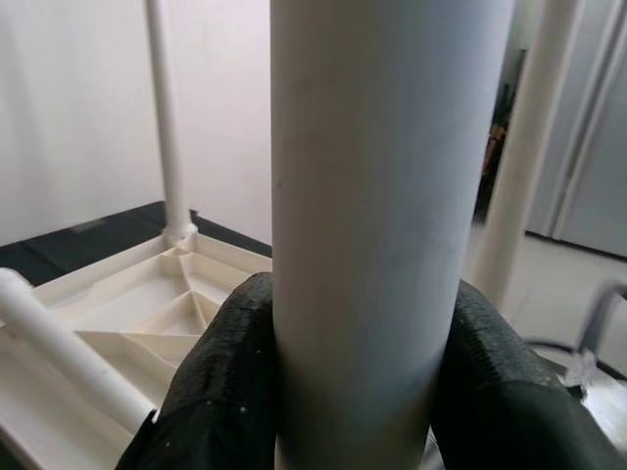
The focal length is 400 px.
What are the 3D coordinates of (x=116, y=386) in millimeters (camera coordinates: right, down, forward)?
(-154, 115, 301)

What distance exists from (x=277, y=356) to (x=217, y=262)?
0.454 meters

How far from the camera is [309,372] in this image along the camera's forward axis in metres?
0.063

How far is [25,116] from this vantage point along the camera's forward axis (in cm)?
53.3

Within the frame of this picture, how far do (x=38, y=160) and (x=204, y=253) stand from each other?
27.8 cm

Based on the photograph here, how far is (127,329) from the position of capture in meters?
0.392

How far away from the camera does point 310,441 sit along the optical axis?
68mm

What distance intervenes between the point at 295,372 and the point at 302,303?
0.044 feet

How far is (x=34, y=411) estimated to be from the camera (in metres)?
0.305

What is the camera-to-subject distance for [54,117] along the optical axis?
1.832 ft

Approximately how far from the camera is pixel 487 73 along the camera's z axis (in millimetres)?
53

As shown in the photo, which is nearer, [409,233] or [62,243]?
[409,233]

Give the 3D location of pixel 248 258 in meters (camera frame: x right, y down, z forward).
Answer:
(-0.089, 0.030, 0.510)

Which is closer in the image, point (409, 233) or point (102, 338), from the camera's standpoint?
point (409, 233)

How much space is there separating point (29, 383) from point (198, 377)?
13.95 inches

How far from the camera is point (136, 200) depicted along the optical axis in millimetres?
691

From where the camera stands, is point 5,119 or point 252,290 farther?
point 5,119

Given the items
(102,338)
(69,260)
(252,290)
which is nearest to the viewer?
(252,290)

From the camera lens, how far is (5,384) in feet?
1.055

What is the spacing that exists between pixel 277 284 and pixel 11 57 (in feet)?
2.071

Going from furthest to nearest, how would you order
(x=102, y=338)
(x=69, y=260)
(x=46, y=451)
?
(x=69, y=260) > (x=102, y=338) > (x=46, y=451)

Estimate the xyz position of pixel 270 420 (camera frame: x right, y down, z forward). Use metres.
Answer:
(-0.008, 0.029, 0.063)
